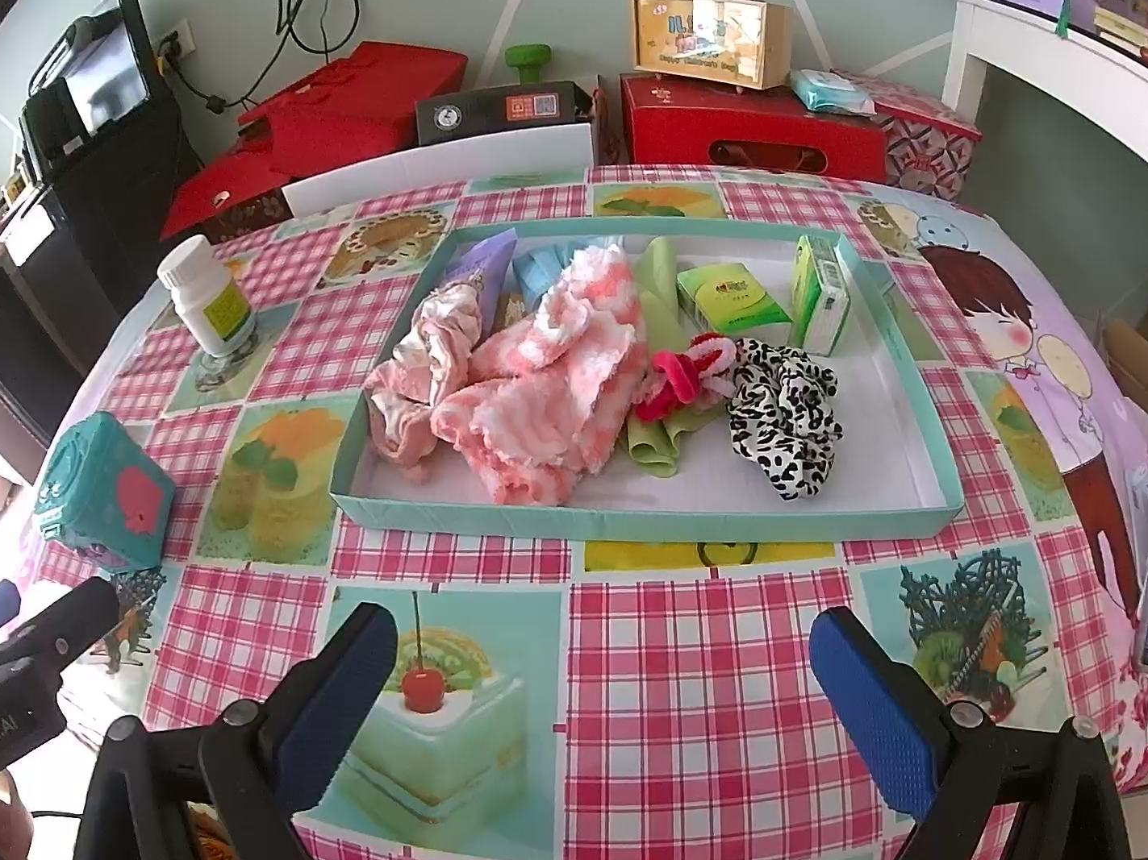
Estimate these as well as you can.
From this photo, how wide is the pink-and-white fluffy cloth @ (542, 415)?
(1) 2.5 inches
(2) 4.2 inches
2
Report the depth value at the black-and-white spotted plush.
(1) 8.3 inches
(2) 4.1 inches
1
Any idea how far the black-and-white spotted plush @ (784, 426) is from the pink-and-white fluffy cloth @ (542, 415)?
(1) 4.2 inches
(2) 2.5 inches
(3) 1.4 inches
1
